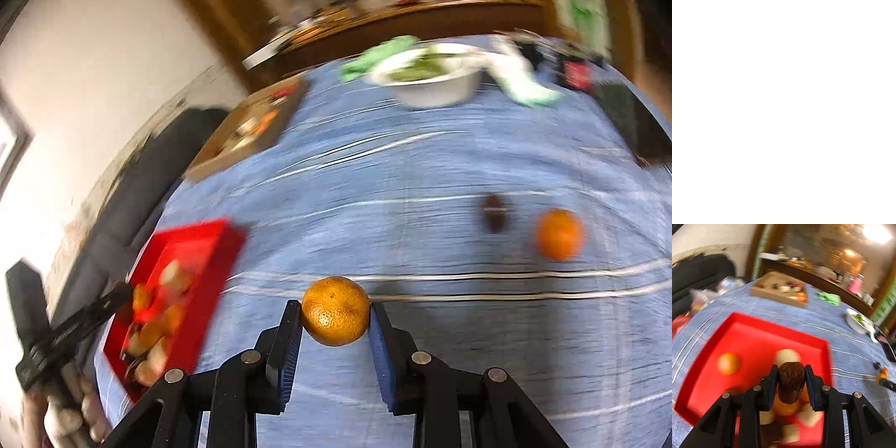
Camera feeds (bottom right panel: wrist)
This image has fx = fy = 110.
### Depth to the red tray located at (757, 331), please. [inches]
Its depth is about 9.5 inches.

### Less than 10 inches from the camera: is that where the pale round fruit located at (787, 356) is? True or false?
true

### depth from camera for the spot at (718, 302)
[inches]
Close to 10.8 inches.

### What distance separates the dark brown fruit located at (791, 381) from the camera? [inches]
Close to 3.5 inches.

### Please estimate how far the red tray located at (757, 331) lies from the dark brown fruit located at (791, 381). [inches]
It's about 6.8 inches.

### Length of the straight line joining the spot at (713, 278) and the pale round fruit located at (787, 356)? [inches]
It comes to 43.0 inches.

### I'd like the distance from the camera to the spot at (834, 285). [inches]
Depth: 28.7 inches.

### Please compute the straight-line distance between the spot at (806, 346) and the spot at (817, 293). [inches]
Around 17.4 inches.

